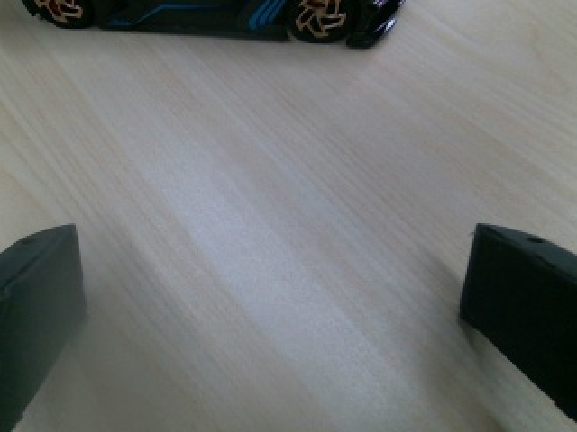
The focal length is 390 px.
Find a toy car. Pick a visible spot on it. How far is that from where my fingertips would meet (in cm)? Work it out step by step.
Where the fingertips would meet: pixel (266, 238), depth ≈ 11.2 cm
Toy car: pixel (321, 22), depth ≈ 13.1 cm
Ahead = object depth − fingertip depth = 13.1 − 11.2 = 1.9 cm
Right of the fingertips ≈ 2.0 cm
Down from the fingertips ≈ -7.1 cm
Total distance = √(ahead² + right² + down²) = √(1.9² + 2.0² + (-7.1)²) = 7.6 cm
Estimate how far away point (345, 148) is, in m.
0.12
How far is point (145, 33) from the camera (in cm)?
14.4
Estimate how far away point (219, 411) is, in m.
0.09
